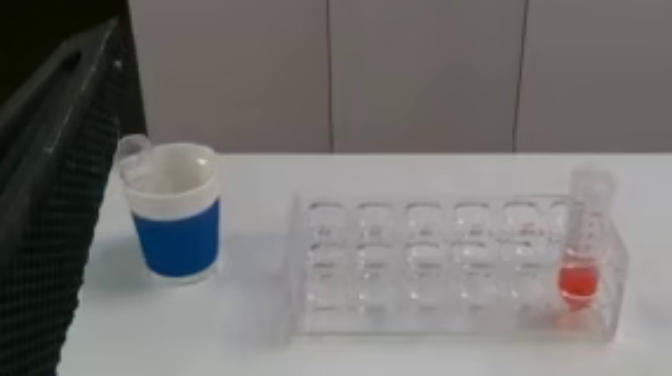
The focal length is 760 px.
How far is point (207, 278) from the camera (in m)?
0.61
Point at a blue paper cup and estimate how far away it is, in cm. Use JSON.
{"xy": [168, 172], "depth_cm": 61.0}
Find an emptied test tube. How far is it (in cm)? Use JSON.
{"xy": [590, 189], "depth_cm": 50.8}
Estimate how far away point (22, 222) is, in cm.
8.2
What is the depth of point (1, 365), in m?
0.08
